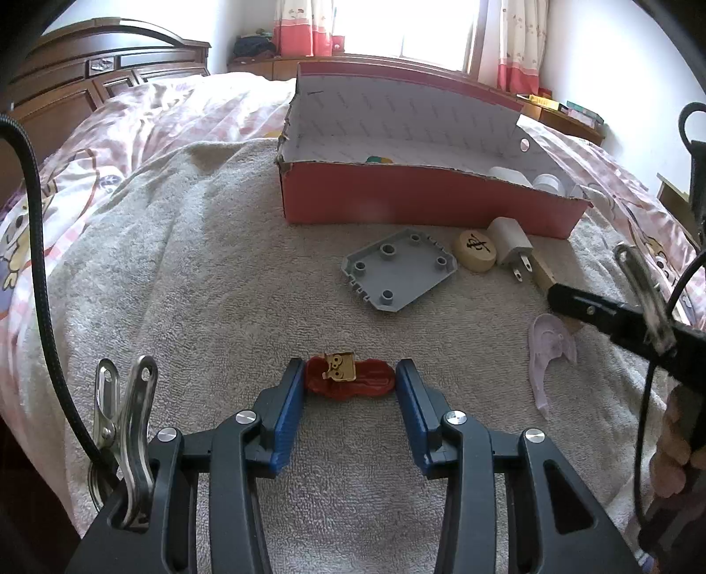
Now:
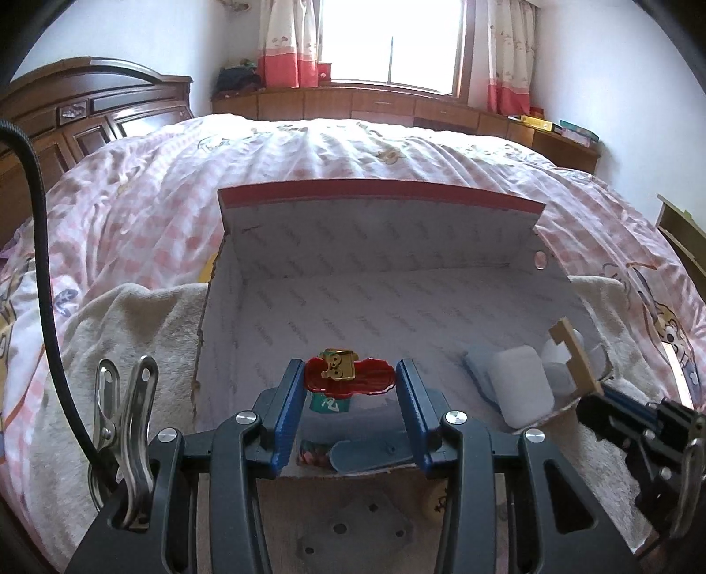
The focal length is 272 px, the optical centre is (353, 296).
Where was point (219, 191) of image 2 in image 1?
[300, 63]
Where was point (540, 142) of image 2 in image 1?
[546, 119]
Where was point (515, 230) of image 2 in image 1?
[503, 123]
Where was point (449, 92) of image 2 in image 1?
[460, 68]
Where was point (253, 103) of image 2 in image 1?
[269, 68]
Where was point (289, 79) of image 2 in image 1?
[304, 48]
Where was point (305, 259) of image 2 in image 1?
[349, 122]
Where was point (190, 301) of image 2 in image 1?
[255, 145]
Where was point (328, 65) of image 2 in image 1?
[341, 38]
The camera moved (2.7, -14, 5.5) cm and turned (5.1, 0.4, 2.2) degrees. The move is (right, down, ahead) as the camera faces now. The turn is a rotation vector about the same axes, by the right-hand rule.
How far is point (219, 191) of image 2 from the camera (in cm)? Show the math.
Same point in image 1: (300, 63)
Lens distortion: too large to triangulate
Estimated depth ≈ 15.7 cm
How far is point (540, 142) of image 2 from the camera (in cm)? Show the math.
Same point in image 1: (546, 119)
Lens distortion: too large to triangulate
Estimated depth ≈ 159.9 cm
